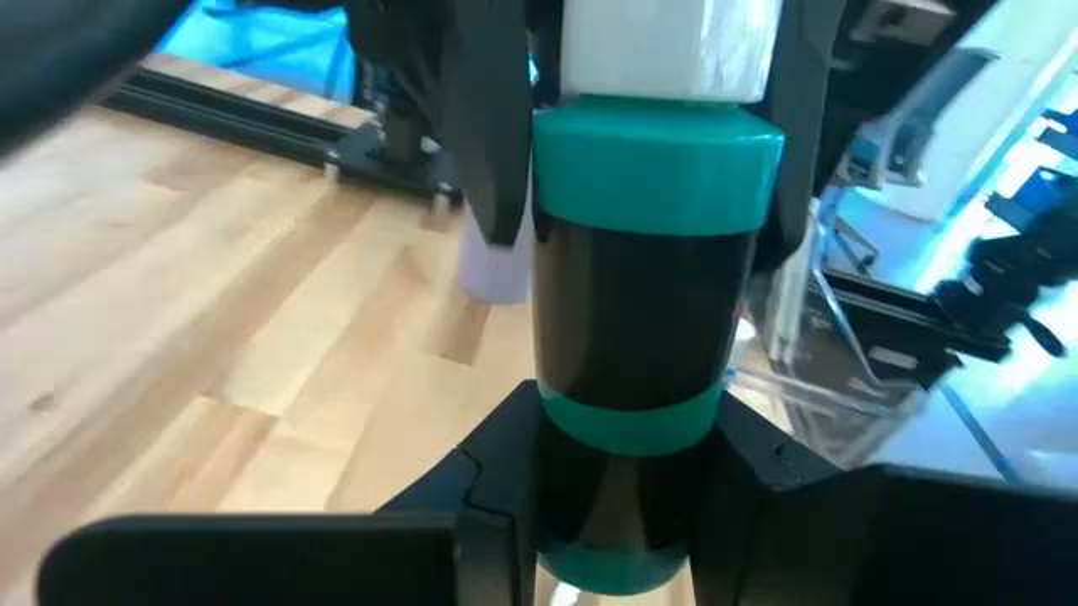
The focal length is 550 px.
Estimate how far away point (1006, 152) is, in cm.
355.6
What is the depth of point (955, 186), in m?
3.677
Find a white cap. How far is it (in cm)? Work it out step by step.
Location: (664, 49)
Edges: (563, 51), (772, 51)
Size in pixels = 772 - 563 = 209 px
Physical size ≈ 2.8 cm
Distance = focal length × physical size / size in pixels = 550 × 2.8 / 209 = 7.4 cm
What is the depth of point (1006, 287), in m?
0.522
